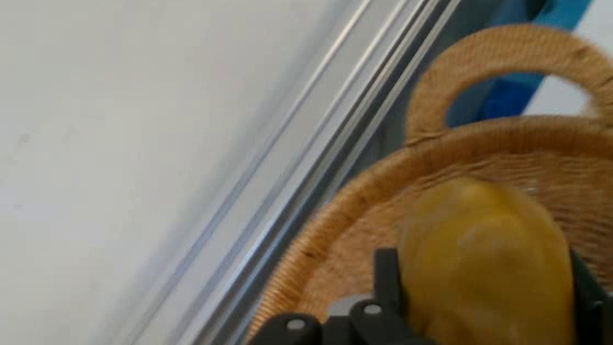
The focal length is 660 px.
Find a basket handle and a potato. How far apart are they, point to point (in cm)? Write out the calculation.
Basket handle: pixel (521, 53), depth: about 30.0 cm
Potato: pixel (489, 285), depth: about 14.5 cm
Offset across the image: about 9.0 cm
Depth offset = 30.0 - 14.5 = 15.5 cm
Straight-line distance = sqrt(offset across the image^2 + depth offset^2) = sqrt(9.0^2 + 15.5^2) = 17.9 cm
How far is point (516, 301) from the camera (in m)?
0.143
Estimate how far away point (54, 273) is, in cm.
45.0
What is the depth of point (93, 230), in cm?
46.1
